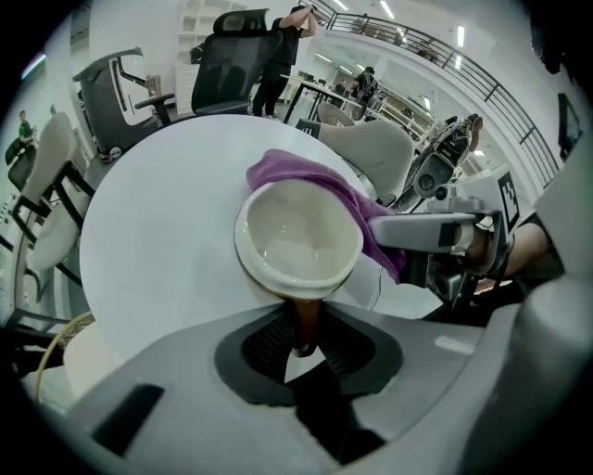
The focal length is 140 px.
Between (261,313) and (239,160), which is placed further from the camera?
(239,160)

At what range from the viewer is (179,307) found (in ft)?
0.340

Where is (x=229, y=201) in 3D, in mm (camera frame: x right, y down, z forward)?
(-95, -45, 172)

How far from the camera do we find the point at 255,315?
8.0 centimetres

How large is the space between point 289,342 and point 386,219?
12.5 cm

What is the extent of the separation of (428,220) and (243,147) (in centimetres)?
29.2

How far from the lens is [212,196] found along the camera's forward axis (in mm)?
167

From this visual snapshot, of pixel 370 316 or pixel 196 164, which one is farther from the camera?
pixel 196 164

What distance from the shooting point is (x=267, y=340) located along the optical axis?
0.238 ft

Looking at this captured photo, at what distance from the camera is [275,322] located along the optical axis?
80 millimetres

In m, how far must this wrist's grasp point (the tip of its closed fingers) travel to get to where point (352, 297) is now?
0.091

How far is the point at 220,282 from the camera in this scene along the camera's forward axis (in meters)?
0.129

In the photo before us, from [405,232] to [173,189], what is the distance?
0.886 feet

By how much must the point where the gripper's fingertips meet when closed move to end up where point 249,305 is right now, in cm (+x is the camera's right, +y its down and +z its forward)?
(-6.0, 1.8, 1.9)

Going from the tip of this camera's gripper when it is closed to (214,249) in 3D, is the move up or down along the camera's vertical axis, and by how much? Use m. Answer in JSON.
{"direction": "up", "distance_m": 0.038}

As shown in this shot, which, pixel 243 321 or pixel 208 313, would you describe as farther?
pixel 208 313

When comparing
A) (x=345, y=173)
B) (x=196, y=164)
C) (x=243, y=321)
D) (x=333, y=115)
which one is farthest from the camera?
(x=333, y=115)

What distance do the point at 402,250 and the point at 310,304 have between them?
0.321 feet

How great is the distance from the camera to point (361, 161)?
58.5cm

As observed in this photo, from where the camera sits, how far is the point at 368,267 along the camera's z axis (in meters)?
0.200

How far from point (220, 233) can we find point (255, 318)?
11.3 cm

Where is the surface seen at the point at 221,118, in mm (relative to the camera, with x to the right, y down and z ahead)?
(-192, -286, 254)

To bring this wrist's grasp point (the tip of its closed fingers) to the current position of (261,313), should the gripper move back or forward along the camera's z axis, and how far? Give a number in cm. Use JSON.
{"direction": "back", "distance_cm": 2.5}

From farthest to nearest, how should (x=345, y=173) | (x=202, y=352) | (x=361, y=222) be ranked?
(x=345, y=173), (x=361, y=222), (x=202, y=352)

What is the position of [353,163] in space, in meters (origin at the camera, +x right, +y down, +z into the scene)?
(0.252, -0.346, 0.609)

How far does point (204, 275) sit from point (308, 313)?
0.111m

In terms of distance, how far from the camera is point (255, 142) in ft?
0.800
